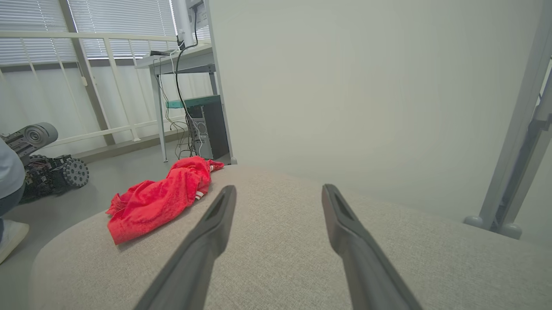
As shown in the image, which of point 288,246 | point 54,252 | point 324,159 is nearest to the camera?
point 288,246

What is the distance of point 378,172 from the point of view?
0.64 m

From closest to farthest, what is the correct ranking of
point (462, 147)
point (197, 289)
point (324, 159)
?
point (197, 289), point (462, 147), point (324, 159)

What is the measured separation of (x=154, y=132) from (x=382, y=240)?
97.15 inches

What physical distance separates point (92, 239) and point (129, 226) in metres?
0.10

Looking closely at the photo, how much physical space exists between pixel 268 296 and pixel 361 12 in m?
0.66

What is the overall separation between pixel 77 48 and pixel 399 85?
234.3cm

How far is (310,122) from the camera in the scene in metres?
0.74

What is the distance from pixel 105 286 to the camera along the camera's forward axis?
0.857 feet

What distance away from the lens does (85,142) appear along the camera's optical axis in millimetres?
1812

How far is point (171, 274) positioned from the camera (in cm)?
6.1

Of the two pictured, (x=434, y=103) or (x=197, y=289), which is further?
(x=434, y=103)

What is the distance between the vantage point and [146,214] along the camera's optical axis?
343 millimetres

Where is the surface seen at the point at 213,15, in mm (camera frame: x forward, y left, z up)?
(856, 253, 640)

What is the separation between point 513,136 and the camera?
42.8 cm

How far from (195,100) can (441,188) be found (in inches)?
56.52

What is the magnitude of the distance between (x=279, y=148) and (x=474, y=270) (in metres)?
0.70

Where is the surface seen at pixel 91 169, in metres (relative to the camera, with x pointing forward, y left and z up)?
(1.752, 1.546, 0.016)

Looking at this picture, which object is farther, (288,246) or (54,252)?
(54,252)

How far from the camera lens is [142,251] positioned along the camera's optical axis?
30.6 centimetres

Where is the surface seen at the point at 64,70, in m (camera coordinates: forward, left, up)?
(1.612, 1.675, 0.806)

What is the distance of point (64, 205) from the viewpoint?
121.4 cm

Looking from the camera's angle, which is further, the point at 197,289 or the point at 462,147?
the point at 462,147
